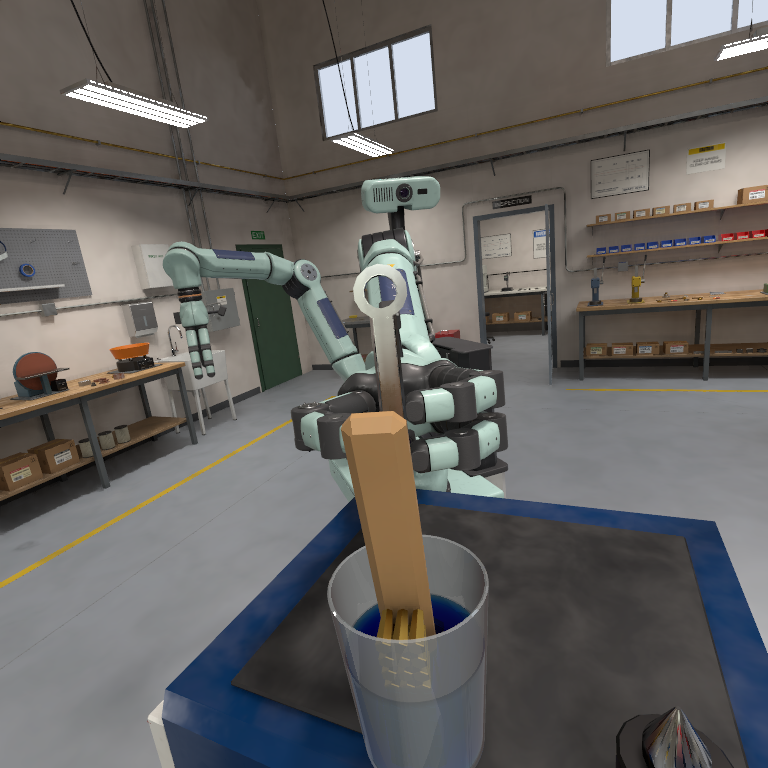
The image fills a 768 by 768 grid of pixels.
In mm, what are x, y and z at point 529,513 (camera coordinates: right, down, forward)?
(159, 142, 504)

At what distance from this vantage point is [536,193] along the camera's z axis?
5.865 metres

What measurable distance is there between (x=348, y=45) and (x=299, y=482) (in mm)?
6063

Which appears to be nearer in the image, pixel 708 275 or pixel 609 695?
pixel 609 695

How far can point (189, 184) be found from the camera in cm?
536.2

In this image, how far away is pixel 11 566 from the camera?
9.681ft

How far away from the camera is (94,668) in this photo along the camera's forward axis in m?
2.054

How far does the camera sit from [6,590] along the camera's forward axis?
2.703 m

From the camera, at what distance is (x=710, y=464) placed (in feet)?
10.577

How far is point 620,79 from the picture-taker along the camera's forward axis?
5.206 m

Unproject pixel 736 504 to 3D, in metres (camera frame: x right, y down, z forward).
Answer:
(2.083, 0.712, 2.723)

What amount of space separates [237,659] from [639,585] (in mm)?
324

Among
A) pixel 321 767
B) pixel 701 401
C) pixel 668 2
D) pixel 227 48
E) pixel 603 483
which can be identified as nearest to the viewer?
pixel 321 767

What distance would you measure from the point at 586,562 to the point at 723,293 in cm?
605.2

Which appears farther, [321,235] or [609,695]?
[321,235]

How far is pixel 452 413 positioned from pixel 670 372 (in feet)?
20.402

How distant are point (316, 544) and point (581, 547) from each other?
0.867ft

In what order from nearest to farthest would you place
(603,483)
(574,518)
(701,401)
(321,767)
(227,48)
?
(321,767) → (574,518) → (603,483) → (701,401) → (227,48)

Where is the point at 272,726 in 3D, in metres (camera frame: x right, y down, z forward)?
(-0.072, 0.220, 0.296)

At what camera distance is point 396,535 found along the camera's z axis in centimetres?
21.5

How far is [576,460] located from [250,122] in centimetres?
631.6

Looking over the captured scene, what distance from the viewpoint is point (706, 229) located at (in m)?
5.244

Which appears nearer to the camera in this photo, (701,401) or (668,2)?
(701,401)
